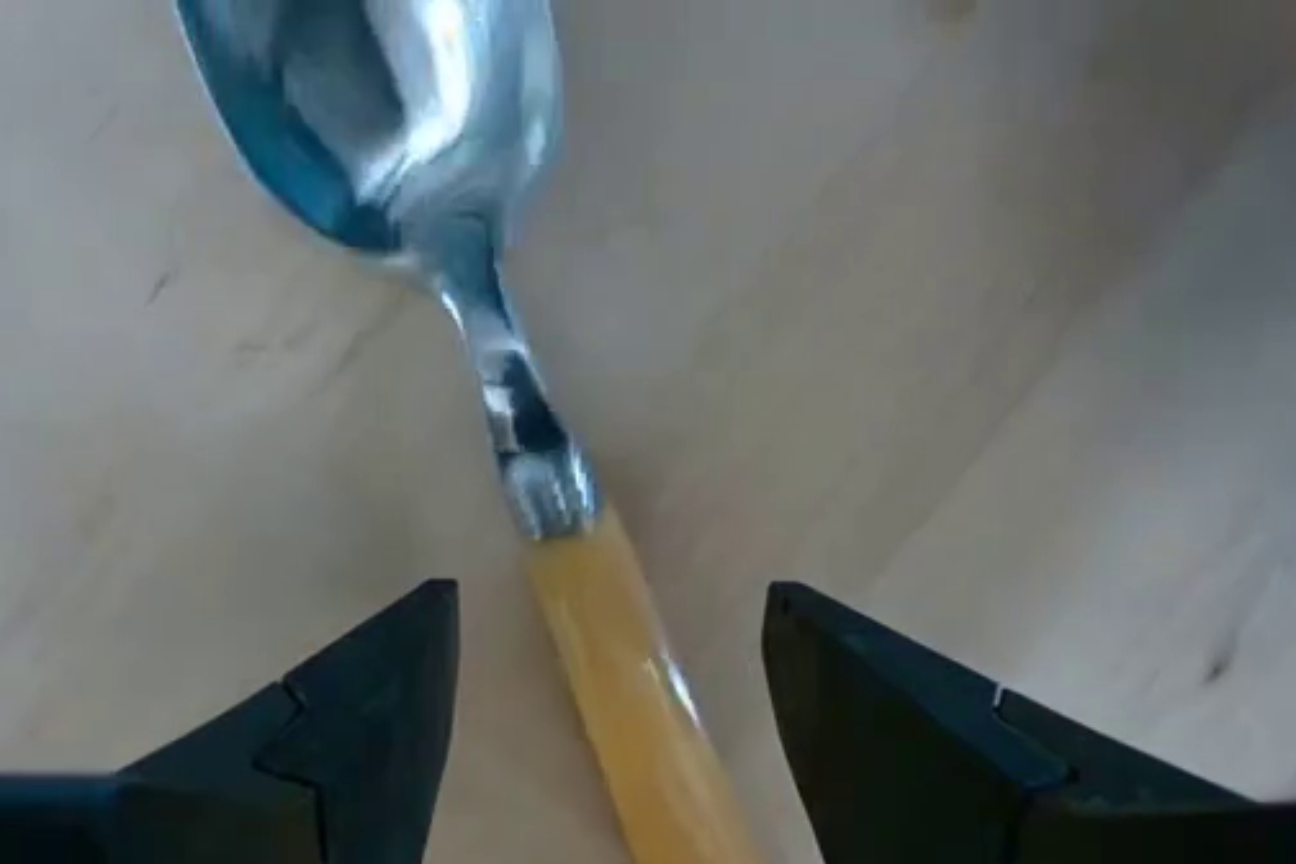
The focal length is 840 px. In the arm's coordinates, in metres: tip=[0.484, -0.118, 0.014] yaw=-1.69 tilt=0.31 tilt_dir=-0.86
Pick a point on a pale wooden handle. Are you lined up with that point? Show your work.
Pale wooden handle: pixel (618, 695)
Spot straight below the gripper: (596, 605)
Offset right in the image ≈ 0.004 m
Offset up in the image ≈ -0.014 m
Image right, in the arm's axes = (cos(yaw), sin(yaw)) = (cos(-1.69), sin(-1.69)) = (-0.119, -0.993)
Image up, in the arm's axes = (-sin(yaw), cos(yaw)) = (0.993, -0.119)
Move = offset right × image right + offset up × image up = 0.004 × (-0.119, -0.993) + (-0.014) × (0.993, -0.119) = (-0.014, -0.002) m
Goal = tip + move = (0.484, -0.118) + (-0.014, -0.002) = (0.470, -0.120) m
Length of the move = √((-0.014)² + (-0.002)²) = 0.014 m
Lined up (within 0.02 m)? 0.014 < 0.02, so yes
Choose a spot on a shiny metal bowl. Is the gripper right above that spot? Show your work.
Shiny metal bowl: pixel (376, 117)
Spot straight below the gripper: (596, 605)
Offset right in the image ≈ -0.029 m
Offset up in the image ≈ 0.063 m
Image right, in the arm's axes = (cos(yaw), sin(yaw)) = (cos(-1.69), sin(-1.69)) = (-0.119, -0.993)
Image up, in the arm's axes = (-sin(yaw), cos(yaw)) = (0.993, -0.119)
Move = offset right × image right + offset up × image up = -0.029 × (-0.119, -0.993) + 0.063 × (0.993, -0.119) = (0.066, 0.021) m
Goal = tip + move = (0.484, -0.118) + (0.066, 0.021) = (0.550, -0.097) m
Length of the move = √(0.066² + 0.021²) = 0.069 m
Lined up (within 0.02 m)? 0.069 ≥ 0.02, so no
